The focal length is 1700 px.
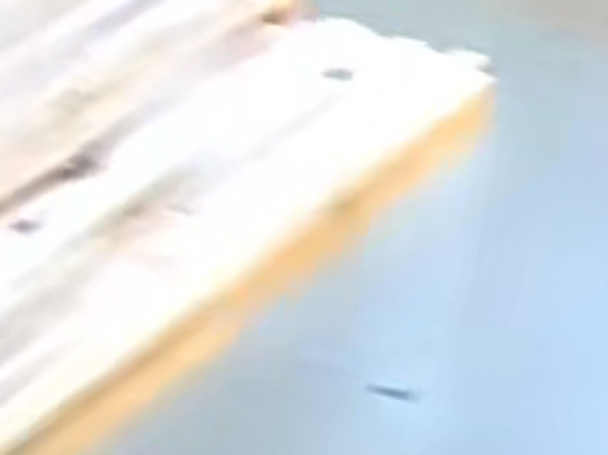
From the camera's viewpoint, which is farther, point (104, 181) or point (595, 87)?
point (595, 87)

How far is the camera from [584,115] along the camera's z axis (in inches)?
44.16

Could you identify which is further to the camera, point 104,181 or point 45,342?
point 104,181

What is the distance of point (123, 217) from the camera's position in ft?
3.230

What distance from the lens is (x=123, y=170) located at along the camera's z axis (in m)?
1.016

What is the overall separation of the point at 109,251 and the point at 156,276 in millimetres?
33

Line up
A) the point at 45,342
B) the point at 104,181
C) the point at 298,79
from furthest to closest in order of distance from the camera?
the point at 298,79 > the point at 104,181 > the point at 45,342

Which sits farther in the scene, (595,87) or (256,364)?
(595,87)

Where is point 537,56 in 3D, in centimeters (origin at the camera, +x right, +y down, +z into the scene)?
(15.9, -11.7, 116.2)

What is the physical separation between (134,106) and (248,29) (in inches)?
5.13

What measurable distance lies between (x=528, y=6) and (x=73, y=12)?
1.070 ft

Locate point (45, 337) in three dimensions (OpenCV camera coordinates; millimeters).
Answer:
(-137, 58, 905)

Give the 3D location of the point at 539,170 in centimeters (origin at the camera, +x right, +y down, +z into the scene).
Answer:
(14.7, -3.6, 106.4)

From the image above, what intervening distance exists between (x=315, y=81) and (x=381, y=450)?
0.308 m

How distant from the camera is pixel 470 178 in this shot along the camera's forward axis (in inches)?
41.46

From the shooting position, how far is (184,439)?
88.1 centimetres

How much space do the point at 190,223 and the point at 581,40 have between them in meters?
0.354

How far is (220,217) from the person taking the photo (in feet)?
3.267

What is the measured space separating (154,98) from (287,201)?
0.129 metres

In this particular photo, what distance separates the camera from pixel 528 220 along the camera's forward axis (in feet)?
3.378

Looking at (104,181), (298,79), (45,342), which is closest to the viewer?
(45,342)

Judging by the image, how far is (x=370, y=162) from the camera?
40.97 inches

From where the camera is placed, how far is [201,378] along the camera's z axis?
0.911 m
